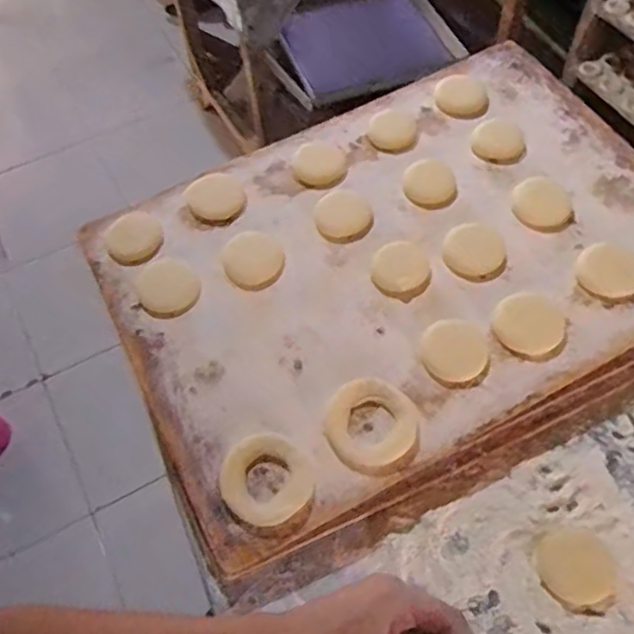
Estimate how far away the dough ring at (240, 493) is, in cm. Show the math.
Opposite edges: (218, 480), (314, 480)
Real size ~ 8.6 cm
Size in pixels = 314 - 218 = 96 px
Focal length ~ 640 px
Depth = focal length * real size / size in pixels = 640 * 8.6 / 96 = 57.3 cm
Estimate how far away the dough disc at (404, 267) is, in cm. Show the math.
Opposite edges: (405, 241), (405, 302)
Real size ~ 6.4 cm
Size in pixels = 302 - 241 = 61 px
Depth = focal length * real size / size in pixels = 640 * 6.4 / 61 = 67.1 cm
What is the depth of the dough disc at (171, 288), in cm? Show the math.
Opposite edges: (135, 288), (201, 288)
Real size ~ 6.9 cm
Size in pixels = 201 - 135 = 66 px
Depth = focal length * real size / size in pixels = 640 * 6.9 / 66 = 66.9 cm
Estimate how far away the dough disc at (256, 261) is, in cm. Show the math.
Opposite edges: (221, 261), (285, 261)
Real size ~ 6.9 cm
Size in pixels = 285 - 221 = 64 px
Depth = focal length * real size / size in pixels = 640 * 6.9 / 64 = 69.0 cm
